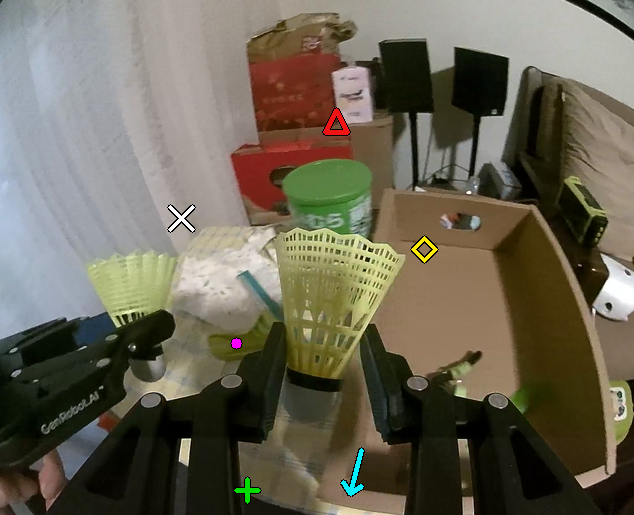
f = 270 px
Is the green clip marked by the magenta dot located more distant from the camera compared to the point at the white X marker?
No

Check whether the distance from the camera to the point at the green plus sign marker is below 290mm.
Yes

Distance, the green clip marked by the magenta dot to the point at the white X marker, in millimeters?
316mm

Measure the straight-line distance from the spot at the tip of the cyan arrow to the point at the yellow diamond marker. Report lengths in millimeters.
347mm

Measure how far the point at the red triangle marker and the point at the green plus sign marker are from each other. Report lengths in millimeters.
794mm

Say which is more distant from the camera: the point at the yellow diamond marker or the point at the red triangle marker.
The point at the red triangle marker

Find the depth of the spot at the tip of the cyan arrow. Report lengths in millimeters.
116mm

